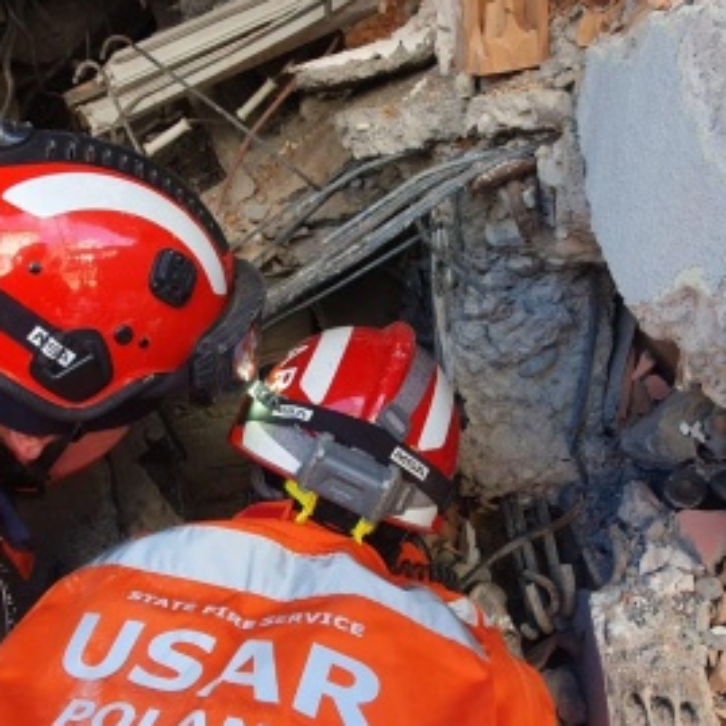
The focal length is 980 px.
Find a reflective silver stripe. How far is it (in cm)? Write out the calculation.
Pixel: (282, 573)
Edges: (112, 549), (484, 649)
Span in pixels = sqrt((484 - 112)**2 + (649 - 549)**2) = 385 px
True span ~ 34.0 cm
Depth = focal length * true span / span in pixels = 980 * 34.0 / 385 = 86.5 cm
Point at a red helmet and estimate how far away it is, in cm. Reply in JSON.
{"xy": [68, 276], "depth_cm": 77.8}
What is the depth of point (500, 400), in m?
1.122
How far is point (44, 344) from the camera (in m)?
0.786
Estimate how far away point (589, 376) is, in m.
1.064
